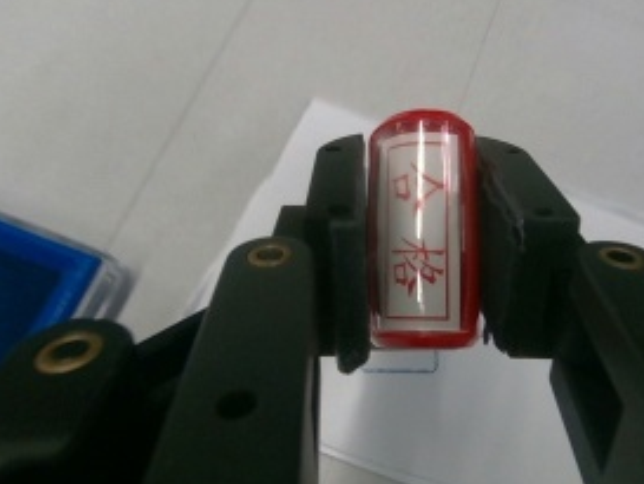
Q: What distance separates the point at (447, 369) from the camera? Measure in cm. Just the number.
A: 15.5
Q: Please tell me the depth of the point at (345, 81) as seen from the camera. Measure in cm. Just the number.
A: 18.8
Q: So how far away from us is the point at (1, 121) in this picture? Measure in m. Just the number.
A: 0.187
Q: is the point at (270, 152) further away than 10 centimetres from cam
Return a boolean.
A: true
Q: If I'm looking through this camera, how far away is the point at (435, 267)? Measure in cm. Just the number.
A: 9.8
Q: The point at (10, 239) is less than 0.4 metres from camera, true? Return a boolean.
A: true
